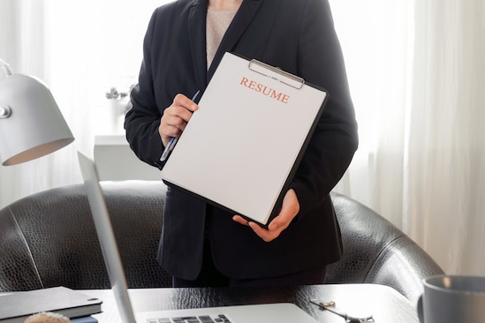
[request] Is the white clipboard's width under 40 cm?
[1] Yes
[2] No
[reply] 1
[request] gripper aperture needed for the black pen? (Unit: centimeters)
[reply] 1 cm.
[request] Please, the length of the black pen?
[1] 33 cm
[2] 16 cm
[3] 72 cm
[4] 7 cm
[reply] 2
[request] How far off is the black pen from whoever took this picture?
[1] 337 cm
[2] 216 cm
[reply] 2
[request] The white desk lamp or the black trousers: which one is farther away from the camera?
[1] the white desk lamp
[2] the black trousers
[reply] 2
